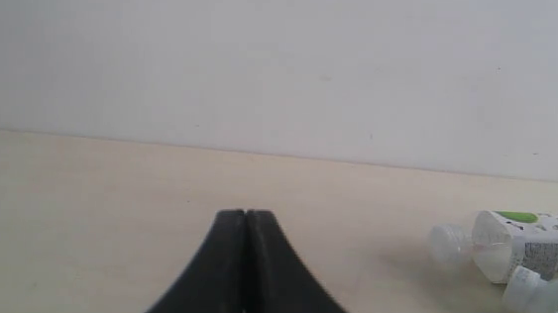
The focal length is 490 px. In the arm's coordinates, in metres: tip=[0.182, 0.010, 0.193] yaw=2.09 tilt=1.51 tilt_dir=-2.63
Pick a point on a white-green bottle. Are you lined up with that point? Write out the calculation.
White-green bottle: pixel (531, 296)
Spot straight below the gripper: below the picture
Offset right in the picture ≈ 0.264 m
Offset up in the picture ≈ 0.220 m
Picture right, in the arm's axes = (cos(yaw), sin(yaw)) = (cos(2.09), sin(2.09)) = (-0.496, 0.868)
Picture up, in the arm's axes = (-sin(yaw), cos(yaw)) = (-0.868, -0.496)
Move = offset right · picture right + offset up · picture up = 0.264 · (-0.496, 0.868) + 0.220 · (-0.868, -0.496) = (-0.322, 0.120) m
Goal = tip + move = (0.182, 0.010) + (-0.322, 0.120) = (-0.140, 0.130) m
Distance to move = √((-0.322)² + 0.120²) = 0.344 m
Lined up (within 0.02 m)? 0.344 ≥ 0.02, so no
